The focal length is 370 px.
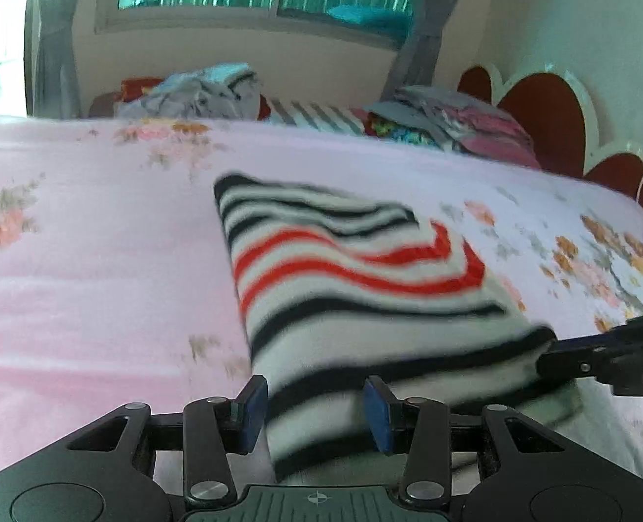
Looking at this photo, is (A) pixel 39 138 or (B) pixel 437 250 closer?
(B) pixel 437 250

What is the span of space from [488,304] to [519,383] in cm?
7.5

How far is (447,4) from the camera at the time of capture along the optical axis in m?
1.62

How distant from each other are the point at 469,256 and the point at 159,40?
177.6cm

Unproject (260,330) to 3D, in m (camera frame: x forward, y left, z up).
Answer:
(0.209, 0.035, -0.040)

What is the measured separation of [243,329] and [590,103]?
171.5 cm

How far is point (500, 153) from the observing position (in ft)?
3.83

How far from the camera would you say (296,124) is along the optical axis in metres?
1.51

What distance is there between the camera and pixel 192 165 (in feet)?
1.36

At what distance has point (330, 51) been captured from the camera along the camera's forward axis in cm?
173.4

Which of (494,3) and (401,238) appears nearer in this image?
(401,238)

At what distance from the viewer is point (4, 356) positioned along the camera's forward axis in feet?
0.56

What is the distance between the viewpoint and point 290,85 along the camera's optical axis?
1.77m

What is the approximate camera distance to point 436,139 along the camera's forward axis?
1.24 metres

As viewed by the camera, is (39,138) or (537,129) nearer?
(39,138)

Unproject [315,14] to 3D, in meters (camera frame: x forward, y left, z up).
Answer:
(1.759, 0.031, 1.417)

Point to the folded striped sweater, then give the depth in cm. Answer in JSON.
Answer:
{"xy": [347, 291], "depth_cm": 22.5}

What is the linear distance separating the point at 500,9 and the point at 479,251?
2.14 m
